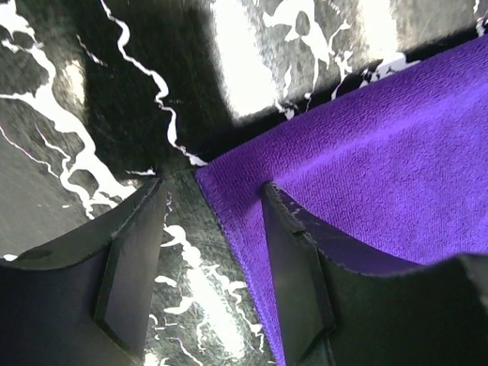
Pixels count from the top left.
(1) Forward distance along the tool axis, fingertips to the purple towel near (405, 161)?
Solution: 0.019 m ahead.
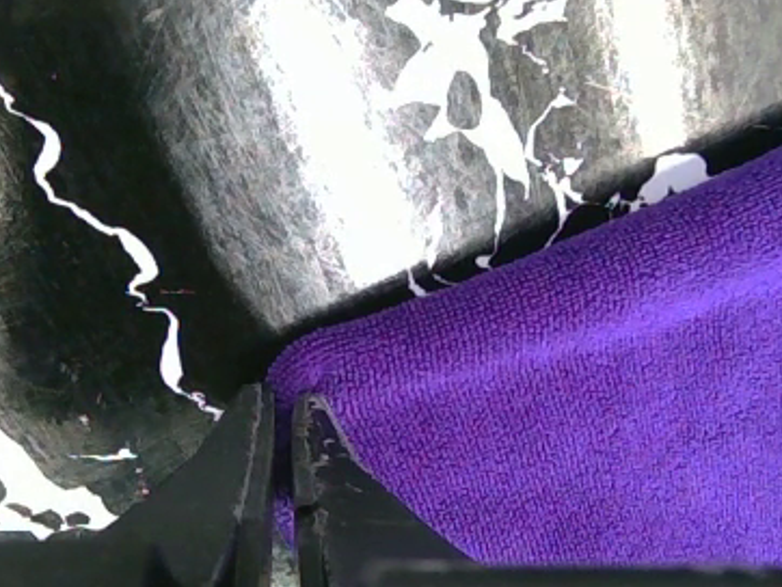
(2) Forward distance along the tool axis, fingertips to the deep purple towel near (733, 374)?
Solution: 0.015 m ahead.
